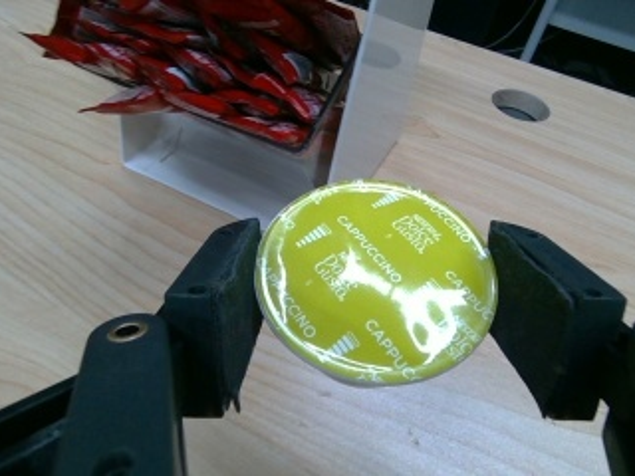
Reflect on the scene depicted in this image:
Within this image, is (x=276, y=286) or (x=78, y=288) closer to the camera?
(x=276, y=286)

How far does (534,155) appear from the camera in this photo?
31.3cm

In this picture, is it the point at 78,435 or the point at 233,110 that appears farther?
the point at 233,110

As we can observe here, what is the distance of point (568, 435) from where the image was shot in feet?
0.594

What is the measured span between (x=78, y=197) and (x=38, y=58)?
173mm

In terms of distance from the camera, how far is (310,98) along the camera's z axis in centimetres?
17.6

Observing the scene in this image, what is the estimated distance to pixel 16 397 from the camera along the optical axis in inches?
7.05

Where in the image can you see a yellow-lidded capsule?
(376, 280)

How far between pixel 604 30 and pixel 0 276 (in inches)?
72.06

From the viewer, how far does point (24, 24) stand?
0.382 m

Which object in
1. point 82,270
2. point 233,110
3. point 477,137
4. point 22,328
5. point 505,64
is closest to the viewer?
point 233,110

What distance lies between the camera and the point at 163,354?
64 millimetres

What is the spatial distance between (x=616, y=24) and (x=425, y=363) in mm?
1854

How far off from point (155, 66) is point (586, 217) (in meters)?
0.266

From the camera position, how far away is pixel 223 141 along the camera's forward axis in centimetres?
28.9

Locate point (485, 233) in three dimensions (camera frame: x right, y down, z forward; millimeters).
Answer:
(102, -3, 258)

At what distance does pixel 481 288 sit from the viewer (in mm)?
84

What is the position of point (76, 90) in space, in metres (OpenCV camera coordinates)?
(-0.178, -0.109, 0.325)
